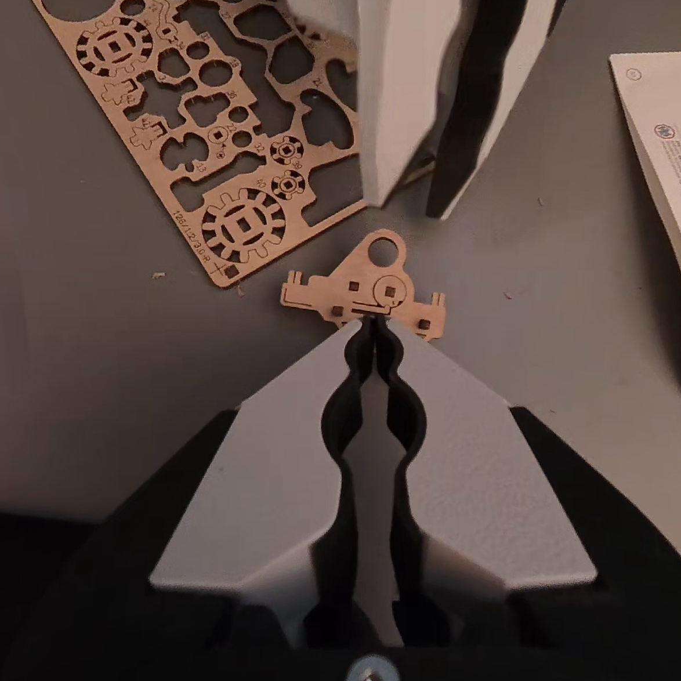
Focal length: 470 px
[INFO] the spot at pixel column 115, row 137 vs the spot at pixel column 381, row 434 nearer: The spot at pixel column 381, row 434.
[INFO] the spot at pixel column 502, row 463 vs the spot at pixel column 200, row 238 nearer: The spot at pixel column 502, row 463.
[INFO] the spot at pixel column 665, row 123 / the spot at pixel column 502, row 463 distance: 17.9 centimeters.
